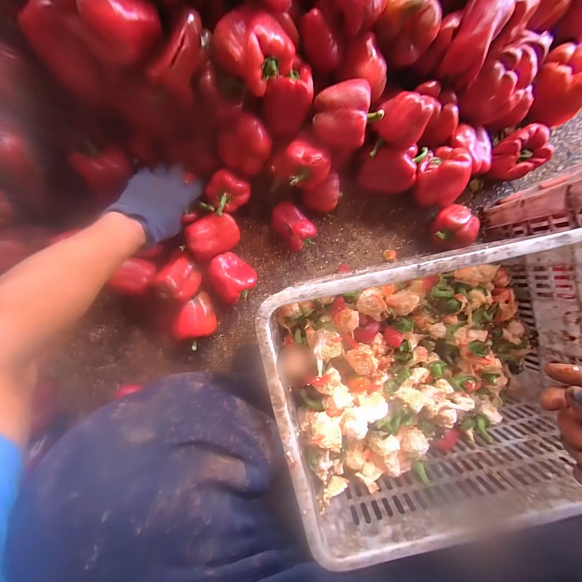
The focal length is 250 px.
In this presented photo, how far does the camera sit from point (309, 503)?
0.997ft

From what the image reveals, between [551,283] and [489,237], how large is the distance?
14.9 centimetres

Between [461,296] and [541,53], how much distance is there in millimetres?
482

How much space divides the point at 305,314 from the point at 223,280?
0.622 feet

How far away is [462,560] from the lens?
0.31 metres

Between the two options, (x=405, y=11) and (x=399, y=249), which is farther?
(x=399, y=249)

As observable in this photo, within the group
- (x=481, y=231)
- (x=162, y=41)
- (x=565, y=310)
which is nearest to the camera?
(x=162, y=41)

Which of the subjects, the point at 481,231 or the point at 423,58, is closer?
the point at 423,58

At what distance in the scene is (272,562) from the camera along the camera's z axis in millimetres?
288

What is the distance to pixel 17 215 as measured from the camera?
1.358ft

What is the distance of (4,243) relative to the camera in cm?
41.3

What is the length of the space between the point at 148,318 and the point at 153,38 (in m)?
0.49

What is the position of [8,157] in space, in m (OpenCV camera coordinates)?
(-0.430, -0.204, 0.376)

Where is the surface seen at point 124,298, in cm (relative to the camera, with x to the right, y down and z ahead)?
(-38.0, 1.6, 56.3)

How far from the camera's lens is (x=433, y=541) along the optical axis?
0.31m

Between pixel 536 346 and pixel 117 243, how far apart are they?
0.75 m

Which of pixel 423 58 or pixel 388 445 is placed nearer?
pixel 388 445

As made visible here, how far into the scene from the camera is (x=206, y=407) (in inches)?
9.75

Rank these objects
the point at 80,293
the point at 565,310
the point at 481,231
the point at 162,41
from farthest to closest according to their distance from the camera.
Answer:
the point at 481,231, the point at 565,310, the point at 162,41, the point at 80,293

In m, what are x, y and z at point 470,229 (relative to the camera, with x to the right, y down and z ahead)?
(0.353, -0.120, 0.487)

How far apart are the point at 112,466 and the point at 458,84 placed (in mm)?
704

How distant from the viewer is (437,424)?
417mm

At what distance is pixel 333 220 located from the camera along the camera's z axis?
55.4cm
